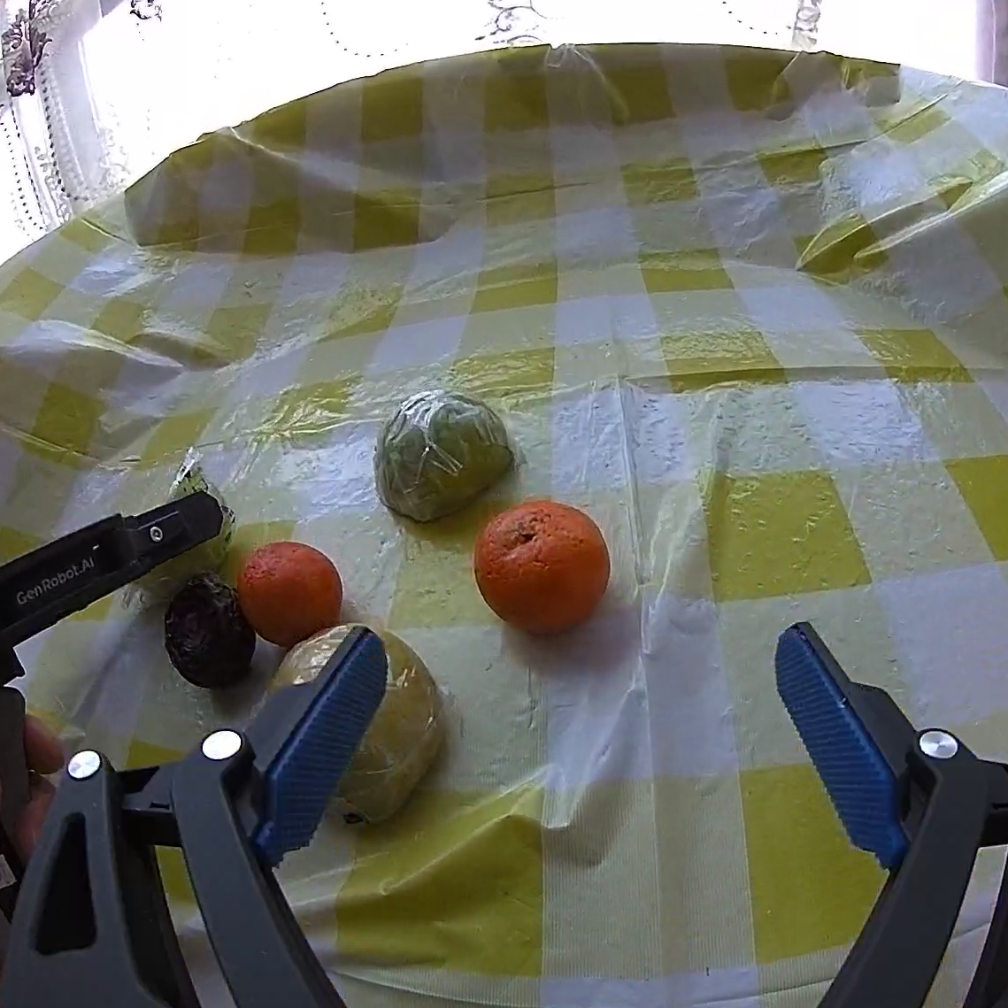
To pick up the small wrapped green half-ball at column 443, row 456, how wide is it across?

About 55mm

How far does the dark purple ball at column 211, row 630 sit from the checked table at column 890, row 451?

About 272mm

